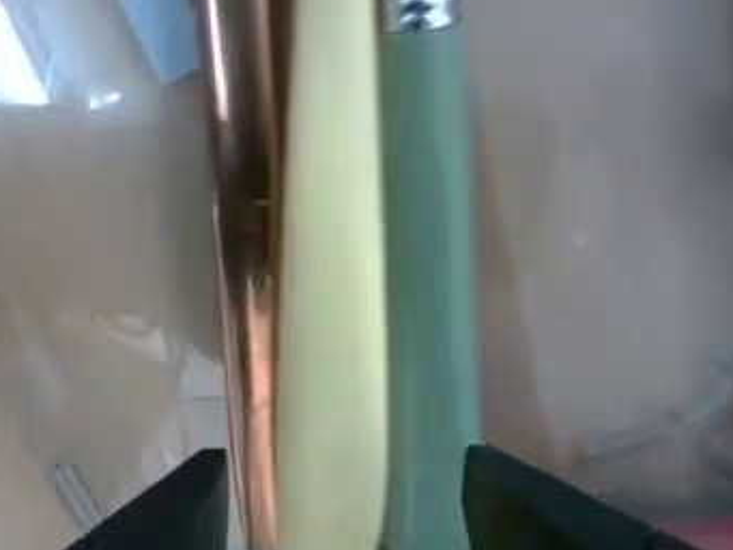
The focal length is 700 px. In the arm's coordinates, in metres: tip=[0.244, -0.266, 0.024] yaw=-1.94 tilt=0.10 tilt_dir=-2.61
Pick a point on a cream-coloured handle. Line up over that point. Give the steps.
Cream-coloured handle: at (332, 314)
Going straight down, the gripper lands at: (348, 445)
Error right in the picture ≈ -0.004 m
Error up in the picture ≈ 0.024 m
Picture right, in the arm's axes = (cos(yaw), sin(yaw)) = (cos(-1.94), sin(-1.94)) = (-0.361, -0.933)
Picture up, in the arm's axes = (-sin(yaw), cos(yaw)) = (0.933, -0.361)
Move = error right × picture right + error up × picture up = -0.004 × (-0.361, -0.933) + 0.024 × (0.933, -0.361) = (0.024, -0.005) m
New position = tip + move = (0.244, -0.266) + (0.024, -0.005) = (0.268, -0.271) m
Distance to move = √(0.024² + (-0.005)²) = 0.025 m
Lined up before moving (within 0.02 m)? 0.025 ≥ 0.02, so no
